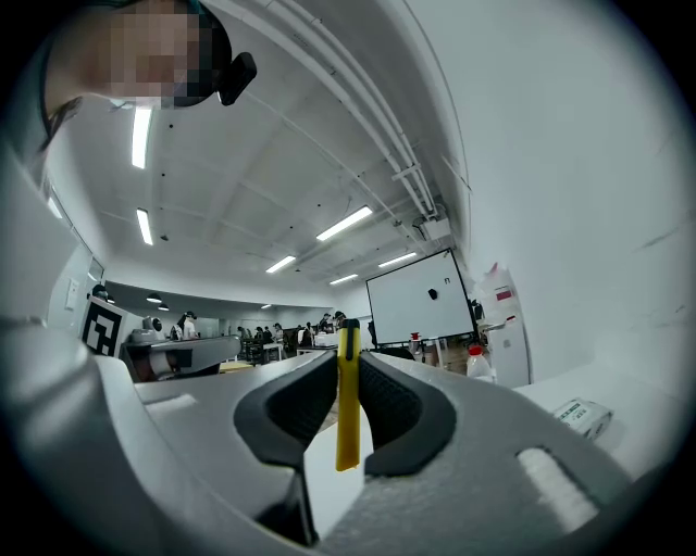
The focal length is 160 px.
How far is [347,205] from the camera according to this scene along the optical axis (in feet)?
10.97

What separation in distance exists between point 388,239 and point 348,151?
276.1 cm

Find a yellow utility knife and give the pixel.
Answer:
[346,403]

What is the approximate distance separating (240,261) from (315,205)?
3442mm

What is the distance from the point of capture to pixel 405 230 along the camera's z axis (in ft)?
13.79

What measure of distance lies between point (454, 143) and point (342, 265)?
5002mm

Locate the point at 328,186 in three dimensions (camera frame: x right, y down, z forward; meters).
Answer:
(-0.364, -1.616, 2.822)

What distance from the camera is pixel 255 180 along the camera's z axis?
2.46 m

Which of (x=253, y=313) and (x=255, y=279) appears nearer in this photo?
(x=255, y=279)

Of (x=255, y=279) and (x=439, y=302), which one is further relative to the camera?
(x=255, y=279)

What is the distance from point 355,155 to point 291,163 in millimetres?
1032

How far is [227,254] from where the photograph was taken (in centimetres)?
452.3

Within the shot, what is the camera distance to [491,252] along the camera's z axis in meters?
1.40

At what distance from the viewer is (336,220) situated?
3.76 metres

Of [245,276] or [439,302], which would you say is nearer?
[439,302]

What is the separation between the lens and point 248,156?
2028mm

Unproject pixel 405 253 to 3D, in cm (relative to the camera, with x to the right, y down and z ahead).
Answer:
(182.2, -63.1, 510.0)

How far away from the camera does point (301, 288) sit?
593.6 centimetres
